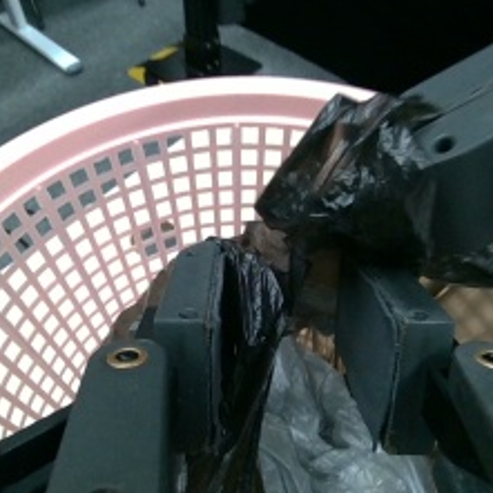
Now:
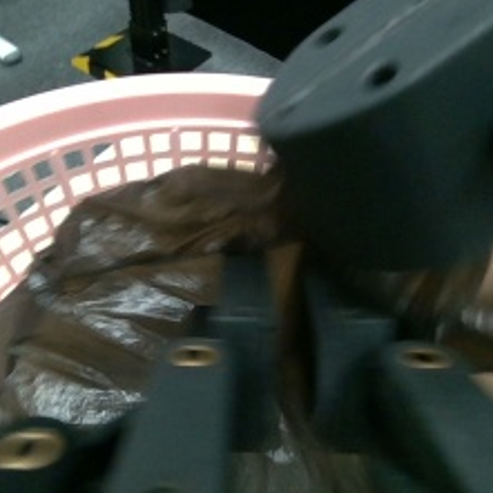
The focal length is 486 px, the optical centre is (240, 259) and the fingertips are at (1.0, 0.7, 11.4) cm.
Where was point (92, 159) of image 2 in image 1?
[166, 149]
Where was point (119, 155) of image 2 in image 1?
[188, 146]
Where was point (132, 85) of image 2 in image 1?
[201, 86]
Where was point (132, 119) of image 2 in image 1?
[200, 116]
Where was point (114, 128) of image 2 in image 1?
[185, 123]
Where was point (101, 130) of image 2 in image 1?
[173, 124]
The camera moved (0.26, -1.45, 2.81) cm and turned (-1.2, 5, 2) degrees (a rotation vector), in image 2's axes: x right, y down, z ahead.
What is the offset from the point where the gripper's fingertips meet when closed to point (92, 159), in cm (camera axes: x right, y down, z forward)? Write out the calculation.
In image 1: (166, 149)
Lens distortion: small
With the camera's turn undone = (166, 149) rotated by (1.2, -5, -2) degrees = (117, 140)
Shift in x = 117 - 92 = 25 px
Pixels from centre = 117 - 240 = -123 px
Depth = (focal length * move right - pixels from centre * move ahead) / shift = (486 * 0.26 - (-123) * 2.81) / 25 = (126.36 - (-345.63)) / 25 = 471.99 / 25 = 18.9 cm
Right of the camera = (x - centre x) * depth / focal length = (92 - 240) * 18.9 / 486 = -5.8 cm
Down from the camera = (y - centre y) * depth / focal length = (159 - 259) * 18.9 / 486 = -3.9 cm
From the fingertips = (right, down, depth) - fingertips = (-5.8, -3.9, 18.9) - (1.0, 0.7, 11.4) = (-6.8, -4.6, 7.5) cm
Would the fingertips close on that exact spot? no
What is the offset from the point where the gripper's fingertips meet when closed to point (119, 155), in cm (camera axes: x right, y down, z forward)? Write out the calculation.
In image 1: (188, 146)
Lens distortion: small
With the camera's turn undone = (188, 146) rotated by (1.2, -5, -2) degrees = (140, 136)
Shift in x = 140 - 119 = 21 px
Pixels from centre = 140 - 240 = -100 px
Depth = (focal length * move right - pixels from centre * move ahead) / shift = (486 * 0.26 - (-100) * 2.81) / 21 = (126.36 - (-281)) / 21 = 407.36 / 21 = 19.4 cm
Right of the camera = (x - centre x) * depth / focal length = (119 - 240) * 19.4 / 486 = -4.8 cm
Down from the camera = (y - centre y) * depth / focal length = (155 - 259) * 19.4 / 486 = -4.2 cm
From the fingertips = (right, down, depth) - fingertips = (-4.8, -4.2, 19.4) - (1.0, 0.7, 11.4) = (-5.8, -4.9, 8.0) cm
Would the fingertips close on that exact spot? no
